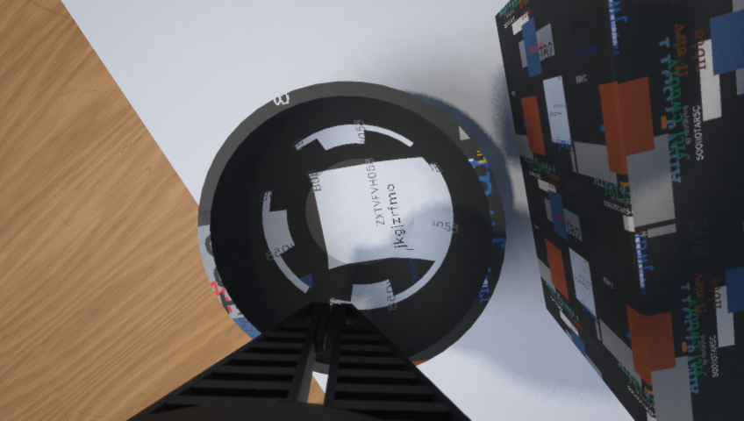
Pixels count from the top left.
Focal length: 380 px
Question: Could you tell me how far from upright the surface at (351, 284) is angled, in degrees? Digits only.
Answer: 46

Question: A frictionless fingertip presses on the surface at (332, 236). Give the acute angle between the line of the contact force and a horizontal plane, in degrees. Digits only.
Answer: 90

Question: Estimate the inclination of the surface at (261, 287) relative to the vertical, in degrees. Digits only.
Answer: 20

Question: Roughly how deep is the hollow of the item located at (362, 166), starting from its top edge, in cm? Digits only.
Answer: 4.5

